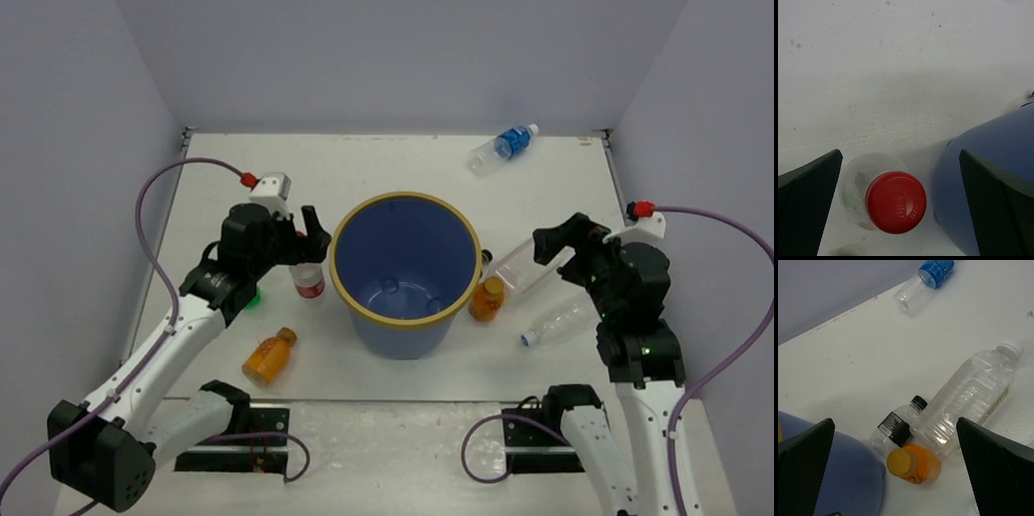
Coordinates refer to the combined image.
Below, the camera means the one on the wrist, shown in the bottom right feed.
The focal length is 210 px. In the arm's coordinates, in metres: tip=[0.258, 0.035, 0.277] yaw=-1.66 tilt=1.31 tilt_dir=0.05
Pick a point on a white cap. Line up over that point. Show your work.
White cap: pixel (1011, 349)
Going straight down, the gripper lands at: (968, 454)
Offset right in the picture ~ 0.099 m
Offset up in the picture ~ 0.157 m
Picture right, in the arm's axes = (cos(yaw), sin(yaw)) = (cos(-1.66), sin(-1.66)) = (-0.089, -0.996)
Picture up, in the arm's axes = (-sin(yaw), cos(yaw)) = (0.996, -0.089)
Move = offset right * picture right + offset up * picture up = 0.099 * (-0.089, -0.996) + 0.157 * (0.996, -0.089) = (0.148, -0.113) m
Goal = tip + move = (0.258, 0.035) + (0.148, -0.113) = (0.406, -0.078) m
Distance to move = sqrt(0.148**2 + (-0.113)**2) = 0.186 m
Lined up before the move (within 0.02 m)? 0.186 >= 0.02, so no
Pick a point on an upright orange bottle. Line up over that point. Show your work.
Upright orange bottle: pixel (913, 465)
Going straight down, the gripper lands at: (968, 454)
Offset right in the picture ~ -0.060 m
Offset up in the picture ~ -0.022 m
Picture right, in the arm's axes = (cos(yaw), sin(yaw)) = (cos(-1.66), sin(-1.66)) = (-0.089, -0.996)
Picture up, in the arm's axes = (-sin(yaw), cos(yaw)) = (0.996, -0.089)
Move = offset right * picture right + offset up * picture up = -0.060 * (-0.089, -0.996) + (-0.022) * (0.996, -0.089) = (-0.017, 0.062) m
Goal = tip + move = (0.258, 0.035) + (-0.017, 0.062) = (0.241, 0.097) m
Distance to move = sqrt((-0.017)**2 + 0.062**2) = 0.064 m
Lined up before the move (within 0.02 m)? 0.064 >= 0.02, so no
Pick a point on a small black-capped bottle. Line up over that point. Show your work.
Small black-capped bottle: pixel (899, 427)
Going straight down, the gripper lands at: (968, 454)
Offset right in the picture ~ -0.109 m
Offset up in the picture ~ 0.049 m
Picture right, in the arm's axes = (cos(yaw), sin(yaw)) = (cos(-1.66), sin(-1.66)) = (-0.089, -0.996)
Picture up, in the arm's axes = (-sin(yaw), cos(yaw)) = (0.996, -0.089)
Move = offset right * picture right + offset up * picture up = -0.109 * (-0.089, -0.996) + 0.049 * (0.996, -0.089) = (0.059, 0.104) m
Goal = tip + move = (0.258, 0.035) + (0.059, 0.104) = (0.317, 0.139) m
Distance to move = sqrt(0.059**2 + 0.104**2) = 0.120 m
Lined up before the move (within 0.02 m)? 0.120 >= 0.02, so no
